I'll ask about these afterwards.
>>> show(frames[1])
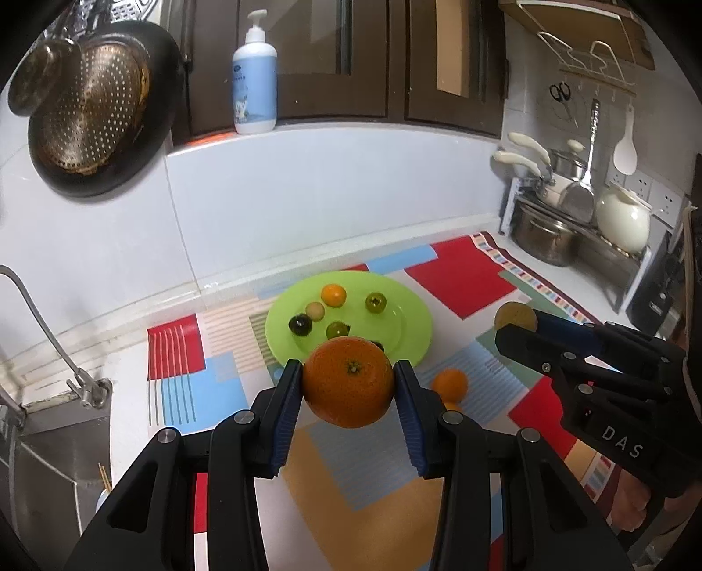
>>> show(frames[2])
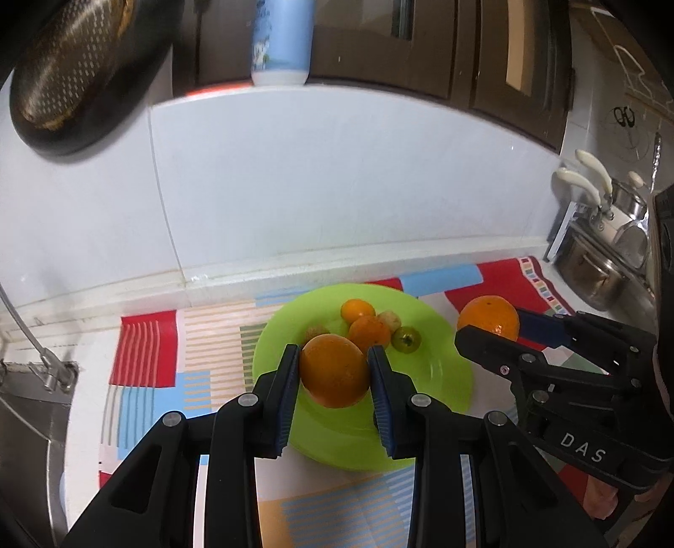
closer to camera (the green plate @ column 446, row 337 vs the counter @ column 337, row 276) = The green plate
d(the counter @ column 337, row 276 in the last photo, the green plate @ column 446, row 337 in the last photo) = 5.7 in
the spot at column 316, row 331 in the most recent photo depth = 9.9 in
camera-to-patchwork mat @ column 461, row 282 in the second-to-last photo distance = 17.3 in
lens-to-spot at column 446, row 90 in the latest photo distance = 10.2 in
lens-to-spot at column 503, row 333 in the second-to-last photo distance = 4.9 in
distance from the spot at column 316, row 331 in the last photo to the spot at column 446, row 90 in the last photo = 14.2 in
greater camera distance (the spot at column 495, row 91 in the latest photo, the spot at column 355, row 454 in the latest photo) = The spot at column 495, row 91 in the latest photo
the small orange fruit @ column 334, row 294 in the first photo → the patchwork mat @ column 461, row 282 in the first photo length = 9.0 in
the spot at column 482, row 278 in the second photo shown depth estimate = 14.2 in
